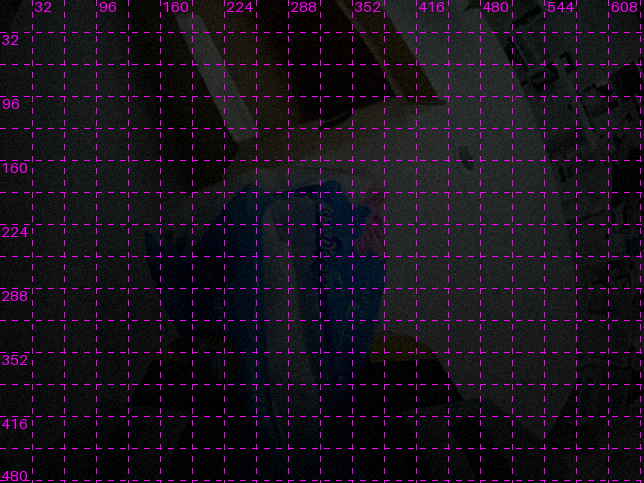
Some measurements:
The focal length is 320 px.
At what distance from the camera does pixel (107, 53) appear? 0.193 metres
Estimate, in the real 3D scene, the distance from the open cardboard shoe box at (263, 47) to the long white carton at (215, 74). 0.133 metres
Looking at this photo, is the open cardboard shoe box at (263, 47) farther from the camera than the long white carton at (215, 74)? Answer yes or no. yes
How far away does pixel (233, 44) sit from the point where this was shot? 0.258 metres
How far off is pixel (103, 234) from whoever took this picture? 0.183 metres
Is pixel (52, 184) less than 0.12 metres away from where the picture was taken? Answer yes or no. no
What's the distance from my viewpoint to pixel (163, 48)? 0.180 metres
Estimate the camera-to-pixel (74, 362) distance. 0.157 metres
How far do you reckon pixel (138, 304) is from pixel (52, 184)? 0.107 metres
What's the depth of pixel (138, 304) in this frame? 0.190 metres
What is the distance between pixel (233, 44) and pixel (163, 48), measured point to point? 0.099 metres
